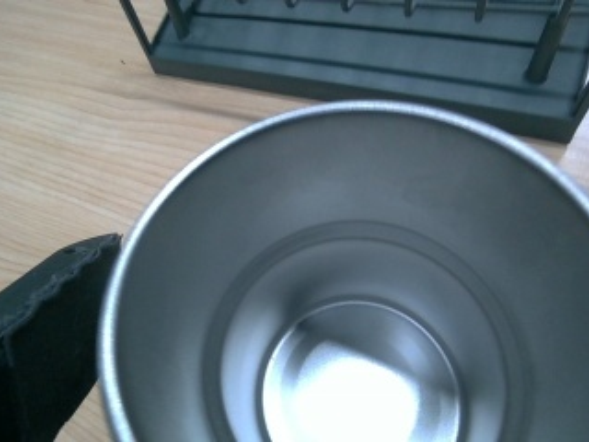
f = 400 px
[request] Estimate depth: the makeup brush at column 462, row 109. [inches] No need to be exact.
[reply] I'd need a view that shows the makeup brush, and this one doesn't.
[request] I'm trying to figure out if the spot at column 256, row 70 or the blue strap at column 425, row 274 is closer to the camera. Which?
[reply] I can't answer that: there isn't a blue strap in the photo.
[request] Camera-to-cup at column 378, row 277 range? [inches] No need to be exact.
[reply] 4 in
[request] How far from the camera would you say the spot at column 251, row 406 is? [inches] No need to be exact.
[reply] 3 in
